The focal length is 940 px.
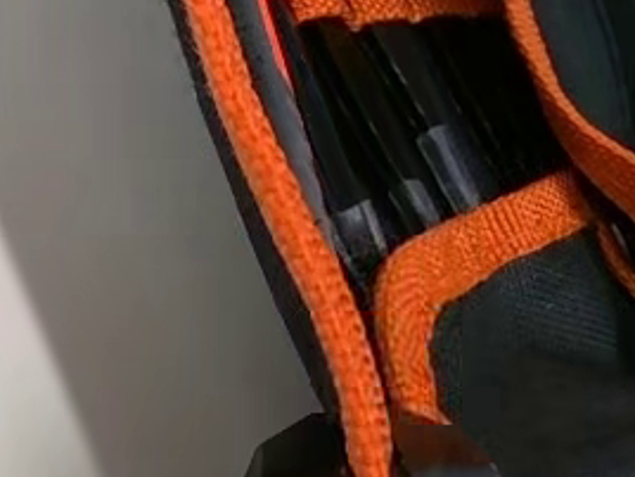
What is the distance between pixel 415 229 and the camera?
13.8 centimetres

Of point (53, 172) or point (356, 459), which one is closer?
point (356, 459)

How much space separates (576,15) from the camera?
0.174 metres

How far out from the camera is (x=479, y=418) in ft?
0.395

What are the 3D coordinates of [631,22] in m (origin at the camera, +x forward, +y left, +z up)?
(0.182, -0.058, 0.040)

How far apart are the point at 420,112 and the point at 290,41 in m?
0.025

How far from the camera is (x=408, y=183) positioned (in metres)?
0.143

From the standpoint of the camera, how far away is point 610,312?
0.499ft

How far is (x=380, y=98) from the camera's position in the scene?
14.6 centimetres

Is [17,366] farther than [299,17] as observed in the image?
No

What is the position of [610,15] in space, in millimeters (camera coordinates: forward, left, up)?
(181, -54, 41)

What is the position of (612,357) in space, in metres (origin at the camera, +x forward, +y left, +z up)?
(0.147, -0.046, -0.019)

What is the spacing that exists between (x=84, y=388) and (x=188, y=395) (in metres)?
0.012

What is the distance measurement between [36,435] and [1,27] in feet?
0.183

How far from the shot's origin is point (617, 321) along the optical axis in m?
0.152

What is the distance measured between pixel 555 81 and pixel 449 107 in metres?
0.019

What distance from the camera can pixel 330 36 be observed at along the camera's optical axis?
0.143 metres

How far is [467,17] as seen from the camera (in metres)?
0.164

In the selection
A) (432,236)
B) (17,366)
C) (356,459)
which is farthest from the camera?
(432,236)

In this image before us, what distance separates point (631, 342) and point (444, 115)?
0.047 metres

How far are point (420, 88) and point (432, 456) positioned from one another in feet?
0.282

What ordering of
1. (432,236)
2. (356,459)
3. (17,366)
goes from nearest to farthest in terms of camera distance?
(356,459)
(17,366)
(432,236)
